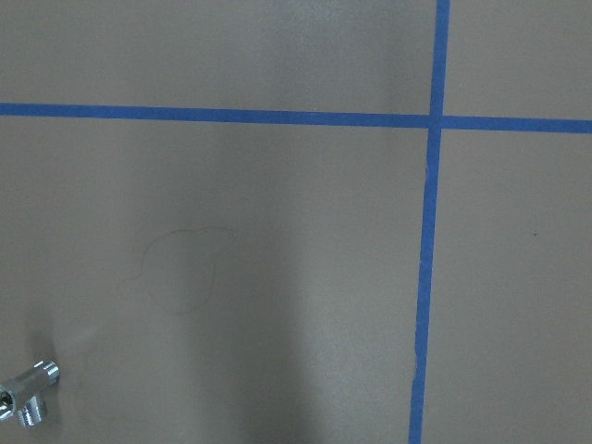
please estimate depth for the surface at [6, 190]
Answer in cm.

35.4 cm.

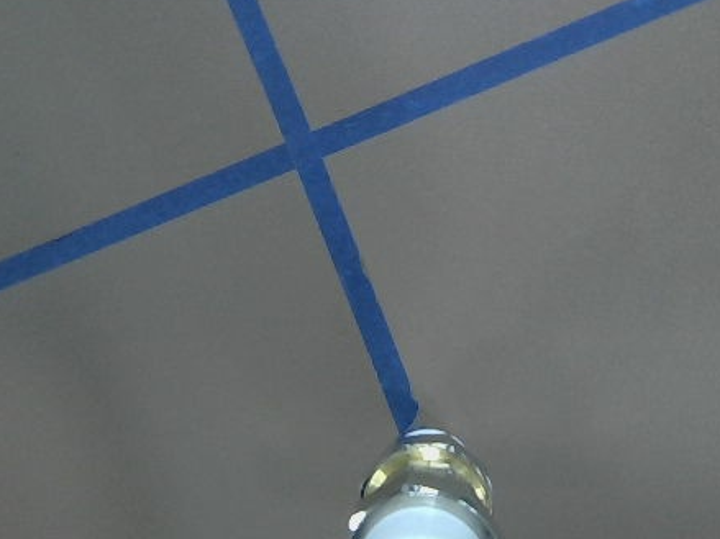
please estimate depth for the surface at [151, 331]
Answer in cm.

27.6 cm.

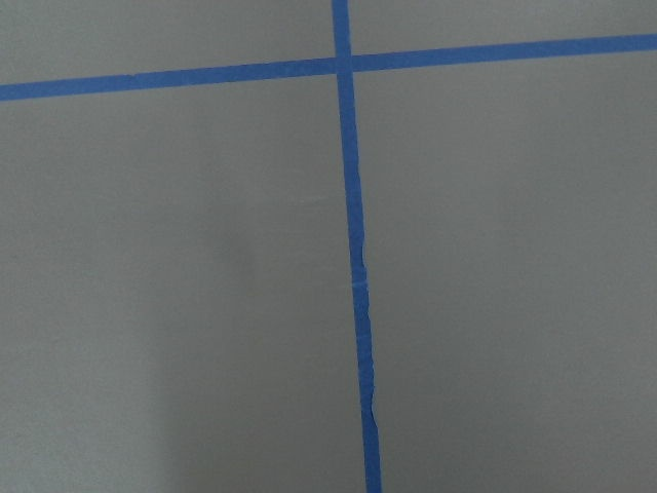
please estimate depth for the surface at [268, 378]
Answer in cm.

30.9 cm.

